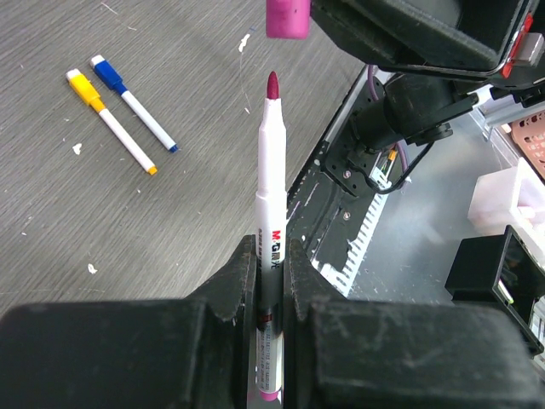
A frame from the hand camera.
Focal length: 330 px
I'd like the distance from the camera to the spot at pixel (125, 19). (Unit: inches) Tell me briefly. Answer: The range from the camera to the spot at pixel (125, 19) is 13.4 in.
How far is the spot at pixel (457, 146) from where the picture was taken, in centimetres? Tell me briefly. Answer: The distance between the lens and the spot at pixel (457, 146) is 61.4 cm.
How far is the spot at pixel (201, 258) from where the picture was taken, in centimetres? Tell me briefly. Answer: The spot at pixel (201, 258) sits 33.2 cm from the camera.
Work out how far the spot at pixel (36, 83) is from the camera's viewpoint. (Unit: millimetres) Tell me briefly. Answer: Seen from the camera, the spot at pixel (36, 83) lies at a depth of 287 mm.
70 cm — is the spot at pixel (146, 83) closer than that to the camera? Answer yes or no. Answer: Yes
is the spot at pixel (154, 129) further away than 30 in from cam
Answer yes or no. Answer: No
